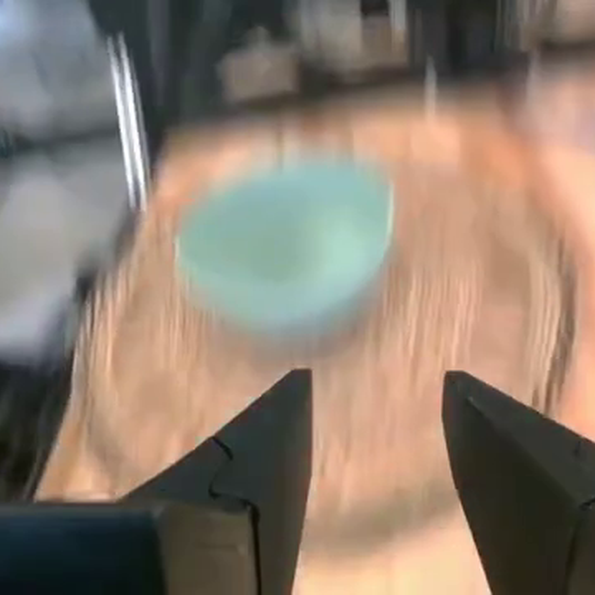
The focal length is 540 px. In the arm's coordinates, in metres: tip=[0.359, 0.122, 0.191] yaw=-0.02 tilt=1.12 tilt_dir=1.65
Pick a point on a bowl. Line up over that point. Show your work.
Bowl: at (281, 242)
Going straight down, the gripper lands: below the picture
Offset right in the picture ≈ -0.085 m
Offset up in the picture ≈ 0.259 m
Picture right, in the arm's axes = (cos(yaw), sin(yaw)) = (cos(-0.02), sin(-0.02)) = (1.000, -0.020)
Picture up, in the arm's axes = (-sin(yaw), cos(yaw)) = (0.020, 1.000)
Move = offset right × picture right + offset up × picture up = -0.085 × (1.000, -0.020) + 0.259 × (0.020, 1.000) = (-0.080, 0.261) m
Target = tip + move = (0.359, 0.122) + (-0.080, 0.261) = (0.279, 0.383) m
Length of the move = √((-0.080)² + 0.261²) = 0.273 m
Lined up before moving (within 0.02 m)? 0.273 ≥ 0.02, so no
